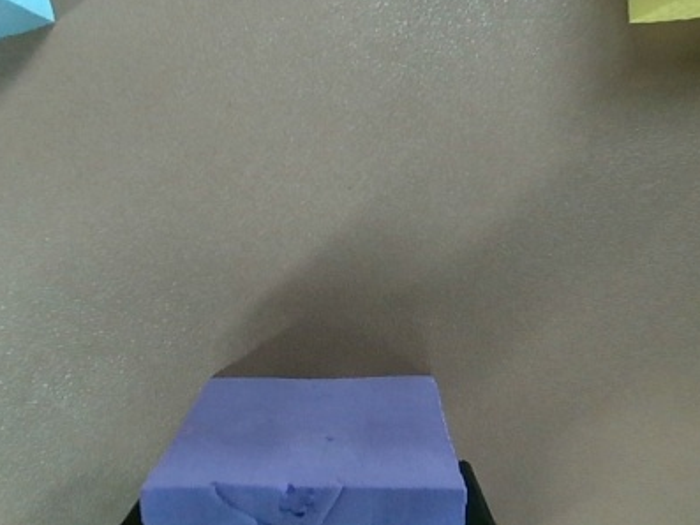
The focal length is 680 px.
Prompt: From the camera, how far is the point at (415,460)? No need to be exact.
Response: The depth is 13 cm.

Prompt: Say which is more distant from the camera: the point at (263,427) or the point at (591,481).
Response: The more distant is the point at (591,481).

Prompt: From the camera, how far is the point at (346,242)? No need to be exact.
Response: It's 17 cm away.

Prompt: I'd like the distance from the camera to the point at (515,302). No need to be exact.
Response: About 18 cm.

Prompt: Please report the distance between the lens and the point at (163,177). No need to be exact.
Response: 17 cm from the camera.

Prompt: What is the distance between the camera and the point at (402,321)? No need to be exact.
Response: The depth is 18 cm.

